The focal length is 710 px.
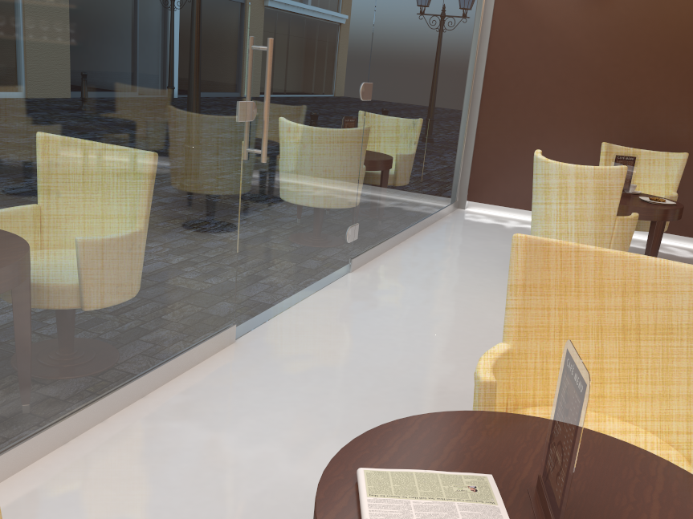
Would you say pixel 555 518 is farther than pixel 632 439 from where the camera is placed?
No

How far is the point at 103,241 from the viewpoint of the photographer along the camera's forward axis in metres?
2.69

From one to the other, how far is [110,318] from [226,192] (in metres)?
0.92

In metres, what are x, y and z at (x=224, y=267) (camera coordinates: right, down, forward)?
(-0.61, 0.04, 3.55)

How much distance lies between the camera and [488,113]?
7888mm

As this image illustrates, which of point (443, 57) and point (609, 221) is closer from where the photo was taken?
point (609, 221)

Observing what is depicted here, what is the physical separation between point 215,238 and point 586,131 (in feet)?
17.5

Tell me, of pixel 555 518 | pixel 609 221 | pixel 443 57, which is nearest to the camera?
pixel 555 518

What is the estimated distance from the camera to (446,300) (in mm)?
4816

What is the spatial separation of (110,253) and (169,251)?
15.1 inches

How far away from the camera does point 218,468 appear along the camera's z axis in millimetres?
2610

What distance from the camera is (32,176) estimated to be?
7.62ft

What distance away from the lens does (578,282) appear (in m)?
2.25

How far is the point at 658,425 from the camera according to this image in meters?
2.17

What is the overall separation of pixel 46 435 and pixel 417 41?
14.1ft

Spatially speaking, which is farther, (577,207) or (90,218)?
(577,207)

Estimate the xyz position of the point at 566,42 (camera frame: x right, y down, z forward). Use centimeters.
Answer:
(229, -226, 743)

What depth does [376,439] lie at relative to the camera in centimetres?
156

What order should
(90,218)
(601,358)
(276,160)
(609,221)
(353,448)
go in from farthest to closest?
(609,221)
(276,160)
(90,218)
(601,358)
(353,448)

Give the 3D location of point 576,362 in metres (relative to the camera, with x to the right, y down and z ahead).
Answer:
(0.41, 0.18, 1.24)

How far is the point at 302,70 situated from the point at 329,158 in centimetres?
71

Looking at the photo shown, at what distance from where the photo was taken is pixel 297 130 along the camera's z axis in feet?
13.2

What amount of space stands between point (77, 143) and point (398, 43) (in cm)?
336
